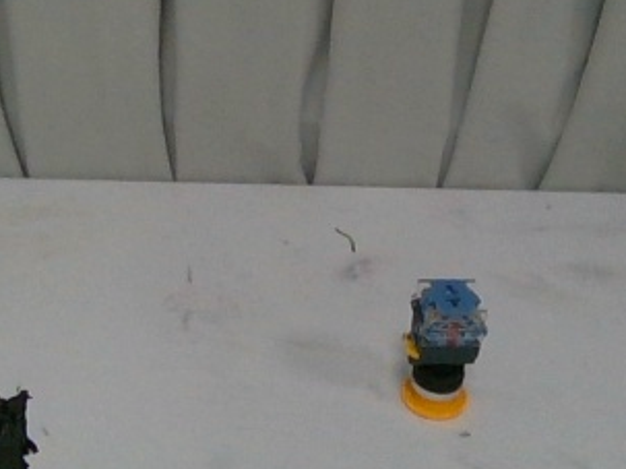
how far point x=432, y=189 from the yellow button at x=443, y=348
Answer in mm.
approximately 283 mm

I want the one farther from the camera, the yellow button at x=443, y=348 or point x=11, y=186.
point x=11, y=186

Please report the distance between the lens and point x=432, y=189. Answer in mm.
approximately 704 mm

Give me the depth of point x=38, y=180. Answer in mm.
approximately 676 mm

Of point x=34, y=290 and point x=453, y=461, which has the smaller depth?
point x=453, y=461

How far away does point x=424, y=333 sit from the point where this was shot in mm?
approximately 436 mm

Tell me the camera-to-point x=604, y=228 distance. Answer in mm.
approximately 664 mm

